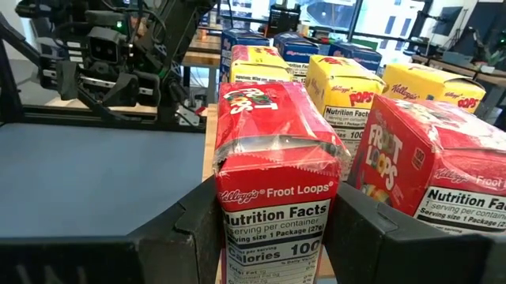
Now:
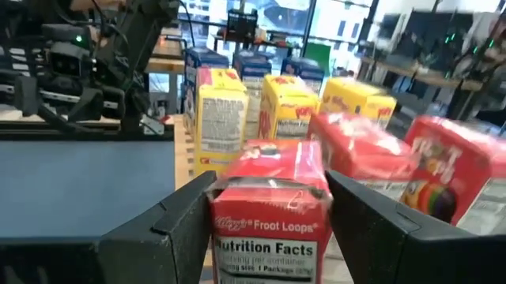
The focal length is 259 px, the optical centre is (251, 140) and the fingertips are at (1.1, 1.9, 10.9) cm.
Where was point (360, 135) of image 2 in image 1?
[448, 122]
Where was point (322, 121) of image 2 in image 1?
[390, 104]
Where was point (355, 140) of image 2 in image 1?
[439, 129]
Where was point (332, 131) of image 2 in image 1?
[404, 115]
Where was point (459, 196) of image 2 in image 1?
out of view
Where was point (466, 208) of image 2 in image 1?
out of view
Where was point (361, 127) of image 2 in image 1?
[448, 113]
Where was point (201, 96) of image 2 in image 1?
[233, 73]
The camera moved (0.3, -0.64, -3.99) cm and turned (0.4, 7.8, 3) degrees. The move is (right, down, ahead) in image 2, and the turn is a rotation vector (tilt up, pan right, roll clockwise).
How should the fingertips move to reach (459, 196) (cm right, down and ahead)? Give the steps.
Same point in image 1: out of view, so can't triangulate
Depth ≈ 16.9 cm
Right of the camera ≈ 13.8 cm
Down from the camera ≈ 3.7 cm
Offset = (right, down, depth) - fingertips = (13.8, 3.7, 16.9) - (1.1, 1.9, 10.9) = (12.7, 1.8, 6.0) cm
Between the fingers? no
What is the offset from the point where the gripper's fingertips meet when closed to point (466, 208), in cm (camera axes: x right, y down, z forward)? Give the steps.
Same point in image 1: out of view, so can't triangulate
Depth ≈ 16.7 cm
Right of the camera ≈ 14.0 cm
Down from the camera ≈ 4.5 cm
Offset = (right, down, depth) - fingertips = (14.0, 4.5, 16.7) - (1.1, 1.9, 10.9) = (12.9, 2.6, 5.8) cm
Between the fingers? no
